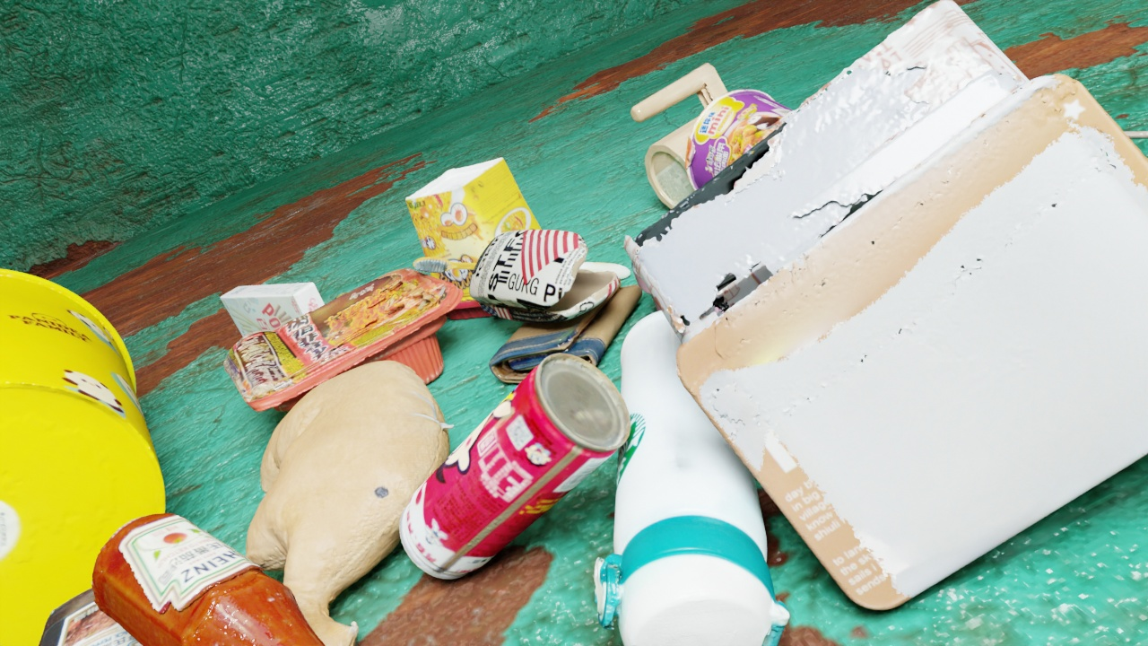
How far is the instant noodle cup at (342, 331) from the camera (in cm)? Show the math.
Opposite edges: (233, 383), (458, 289)
Real span ≈ 20.6 cm
Span in the image = sqrt((458 - 233)^2 + (383 - 289)^2) = 244 px
Focal length ≈ 820 px
Depth = focal length * real span / span in the image = 820 * 20.6 / 244 = 69.2 cm
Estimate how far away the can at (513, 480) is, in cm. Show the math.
Opposite edges: (417, 567), (608, 377)
Real span ≈ 13.3 cm
Span in the image = sqrt((608 - 417)^2 + (567 - 377)^2) = 269 px
Depth = focal length * real span / span in the image = 820 * 13.3 / 269 = 40.5 cm
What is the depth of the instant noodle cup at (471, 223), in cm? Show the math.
Opposite edges: (414, 192), (476, 308)
Real span ≈ 12.5 cm
Span in the image = sqrt((476 - 414)^2 + (308 - 192)^2) = 132 px
Depth = focal length * real span / span in the image = 820 * 12.5 / 132 = 77.7 cm
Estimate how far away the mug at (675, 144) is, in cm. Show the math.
Opposite edges: (710, 63), (669, 207)
Real span ≈ 14.9 cm
Span in the image = sqrt((710 - 669)^2 + (207 - 63)^2) = 150 px
Depth = focal length * real span / span in the image = 820 * 14.9 / 150 = 81.5 cm
